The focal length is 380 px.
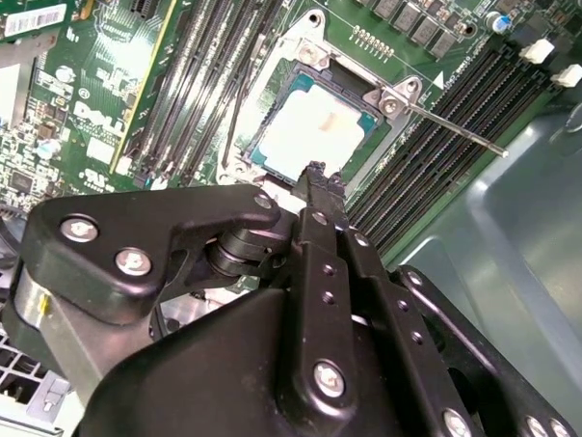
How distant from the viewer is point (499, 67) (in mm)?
175

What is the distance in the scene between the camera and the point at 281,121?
18.8 centimetres

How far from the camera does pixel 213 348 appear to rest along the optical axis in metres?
0.065

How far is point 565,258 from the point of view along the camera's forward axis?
0.150 metres

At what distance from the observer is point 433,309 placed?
10.7 centimetres

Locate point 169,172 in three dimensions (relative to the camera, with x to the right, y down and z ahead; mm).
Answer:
(-66, -25, 208)

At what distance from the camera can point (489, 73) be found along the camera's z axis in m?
0.178

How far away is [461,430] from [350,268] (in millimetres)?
52

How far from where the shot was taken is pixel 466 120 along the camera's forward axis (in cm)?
19.1

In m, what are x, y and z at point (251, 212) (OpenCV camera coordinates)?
(-0.011, -0.002, 0.105)

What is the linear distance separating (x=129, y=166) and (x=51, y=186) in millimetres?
64

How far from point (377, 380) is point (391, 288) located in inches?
1.08

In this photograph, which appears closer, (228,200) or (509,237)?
(228,200)

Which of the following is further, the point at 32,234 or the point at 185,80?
the point at 185,80

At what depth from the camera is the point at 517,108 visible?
18.5cm

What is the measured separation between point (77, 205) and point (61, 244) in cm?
1.2

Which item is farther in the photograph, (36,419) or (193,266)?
(36,419)
